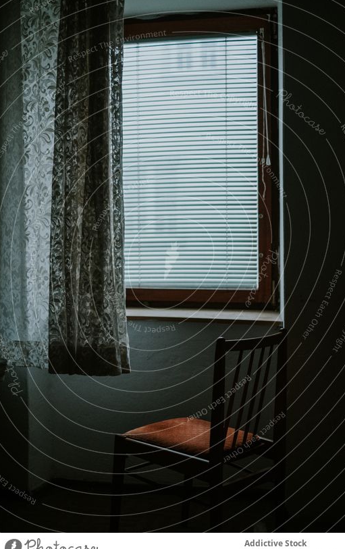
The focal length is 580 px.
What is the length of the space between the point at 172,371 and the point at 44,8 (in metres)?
1.54

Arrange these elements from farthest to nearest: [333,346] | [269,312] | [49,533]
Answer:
[269,312], [333,346], [49,533]

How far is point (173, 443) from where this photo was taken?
1765mm

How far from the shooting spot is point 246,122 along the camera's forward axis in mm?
2510

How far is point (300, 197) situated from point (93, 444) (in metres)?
1.35

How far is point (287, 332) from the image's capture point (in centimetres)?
198

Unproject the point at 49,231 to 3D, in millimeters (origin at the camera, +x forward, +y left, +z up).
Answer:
(2287, 483, 167)

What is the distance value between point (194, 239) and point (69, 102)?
0.78 m

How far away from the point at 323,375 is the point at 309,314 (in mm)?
224

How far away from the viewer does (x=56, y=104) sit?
2.22 meters

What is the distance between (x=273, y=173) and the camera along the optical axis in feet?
8.25

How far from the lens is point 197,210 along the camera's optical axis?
255cm

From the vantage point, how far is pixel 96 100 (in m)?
2.20

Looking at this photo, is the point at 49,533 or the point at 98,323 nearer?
the point at 49,533

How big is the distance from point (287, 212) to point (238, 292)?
1.73 ft

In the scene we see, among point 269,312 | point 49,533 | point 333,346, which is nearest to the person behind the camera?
point 49,533

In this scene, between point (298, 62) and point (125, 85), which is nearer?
point (298, 62)

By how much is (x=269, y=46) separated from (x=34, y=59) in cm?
99

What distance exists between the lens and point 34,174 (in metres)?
2.29

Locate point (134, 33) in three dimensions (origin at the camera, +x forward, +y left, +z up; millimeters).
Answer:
(2616, 170, 1081)

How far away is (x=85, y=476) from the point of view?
2.50 metres

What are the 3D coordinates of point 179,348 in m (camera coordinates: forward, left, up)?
(2.44, -0.03, -0.31)

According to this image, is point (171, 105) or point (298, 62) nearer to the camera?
point (298, 62)
